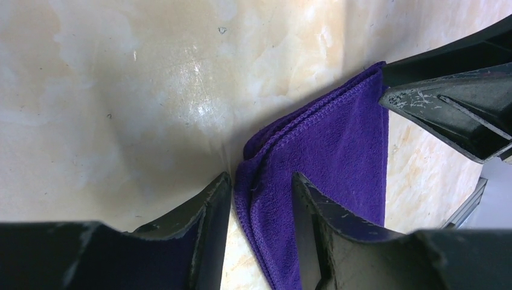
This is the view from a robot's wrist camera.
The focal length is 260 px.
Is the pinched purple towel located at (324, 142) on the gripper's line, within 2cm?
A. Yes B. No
B. No
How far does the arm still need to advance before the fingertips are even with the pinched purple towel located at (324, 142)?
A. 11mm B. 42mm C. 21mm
B. 42mm
